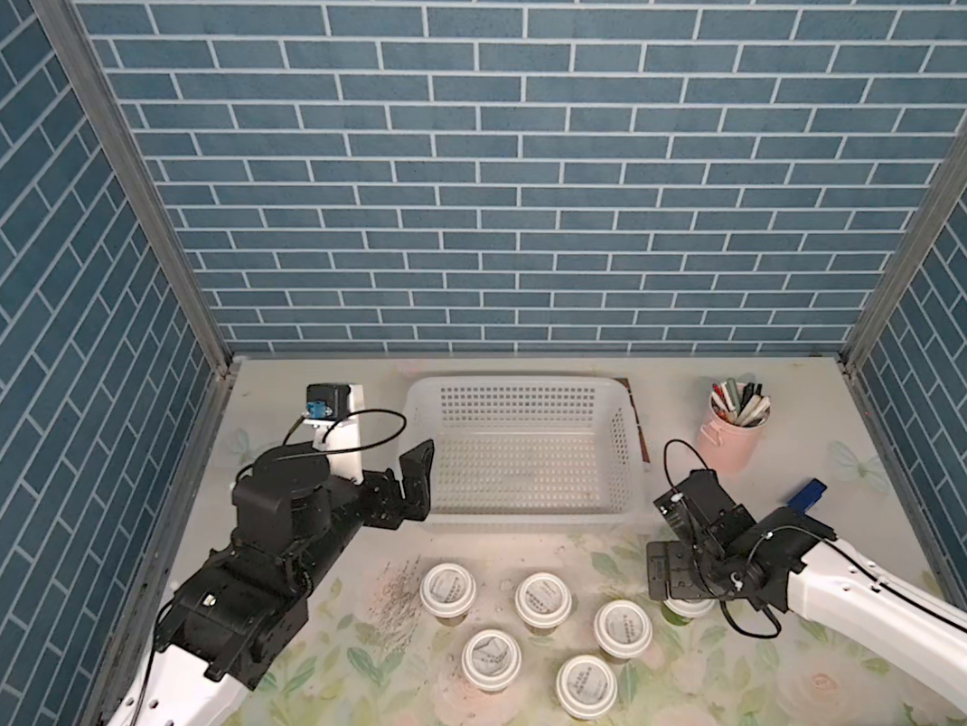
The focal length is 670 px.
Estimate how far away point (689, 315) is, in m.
1.198
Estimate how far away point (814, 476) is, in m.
1.048
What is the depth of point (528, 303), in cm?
117.8
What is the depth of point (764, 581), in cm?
58.0
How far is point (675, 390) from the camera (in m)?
1.194
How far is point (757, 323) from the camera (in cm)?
122.4
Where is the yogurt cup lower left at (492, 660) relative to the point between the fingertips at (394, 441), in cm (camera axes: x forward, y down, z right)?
11.0, 27.3, 10.0
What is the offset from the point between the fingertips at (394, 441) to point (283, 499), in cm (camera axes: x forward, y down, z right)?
-22.6, 3.3, -4.0
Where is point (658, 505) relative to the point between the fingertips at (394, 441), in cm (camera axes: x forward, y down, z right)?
-2.2, 6.5, 27.5
